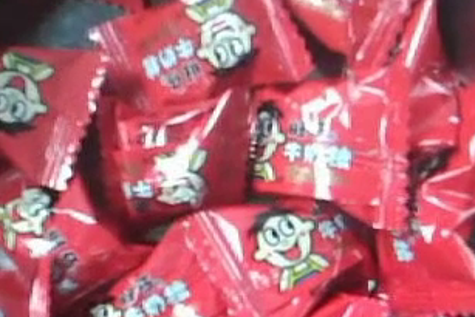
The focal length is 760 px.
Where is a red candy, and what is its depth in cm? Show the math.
Pixel: (228, 36)
Edges: (119, 93), (283, 10)
Apparent size = sqrt((283 - 119)**2 + (93 - 10)**2) = 184 px
True size ~ 3.8 cm
Distance = focal length * true size / apparent size = 760 * 3.8 / 184 = 15.7 cm
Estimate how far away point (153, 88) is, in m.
0.156
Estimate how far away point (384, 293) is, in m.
0.160
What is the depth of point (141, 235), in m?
0.161
